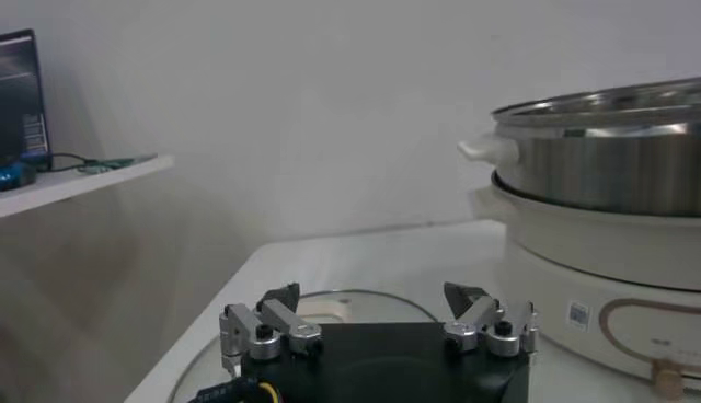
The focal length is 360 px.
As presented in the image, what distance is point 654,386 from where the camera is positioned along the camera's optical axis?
0.893ft

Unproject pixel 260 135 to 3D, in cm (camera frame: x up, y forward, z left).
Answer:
(13.7, 70.6, 18.4)

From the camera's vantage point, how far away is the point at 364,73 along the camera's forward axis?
651 millimetres

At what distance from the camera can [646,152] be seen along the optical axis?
240mm

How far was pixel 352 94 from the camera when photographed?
2.177ft

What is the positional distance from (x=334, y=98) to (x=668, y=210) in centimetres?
53.5

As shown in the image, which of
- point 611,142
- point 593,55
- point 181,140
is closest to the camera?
point 611,142

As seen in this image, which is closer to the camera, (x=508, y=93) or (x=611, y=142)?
(x=611, y=142)

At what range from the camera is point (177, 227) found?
785 mm

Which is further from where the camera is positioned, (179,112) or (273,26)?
(179,112)

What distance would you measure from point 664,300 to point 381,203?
19.25 inches

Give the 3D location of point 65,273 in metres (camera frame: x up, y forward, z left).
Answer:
(-0.165, 0.858, 0.697)

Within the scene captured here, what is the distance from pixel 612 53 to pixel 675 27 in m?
0.09

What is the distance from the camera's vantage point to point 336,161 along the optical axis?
0.70m

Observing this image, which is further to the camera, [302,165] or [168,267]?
[168,267]

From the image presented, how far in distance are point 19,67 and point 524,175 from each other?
2.862 ft

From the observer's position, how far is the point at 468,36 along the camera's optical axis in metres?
0.61

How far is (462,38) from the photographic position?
614mm

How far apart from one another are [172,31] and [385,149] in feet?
1.51

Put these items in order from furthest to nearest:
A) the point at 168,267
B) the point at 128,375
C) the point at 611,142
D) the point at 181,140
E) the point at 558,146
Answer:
the point at 128,375 > the point at 168,267 > the point at 181,140 > the point at 558,146 > the point at 611,142

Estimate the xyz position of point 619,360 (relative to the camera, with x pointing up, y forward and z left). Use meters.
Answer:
(-0.127, 0.291, -0.217)

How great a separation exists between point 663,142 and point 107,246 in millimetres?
980

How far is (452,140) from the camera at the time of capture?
26.11 inches
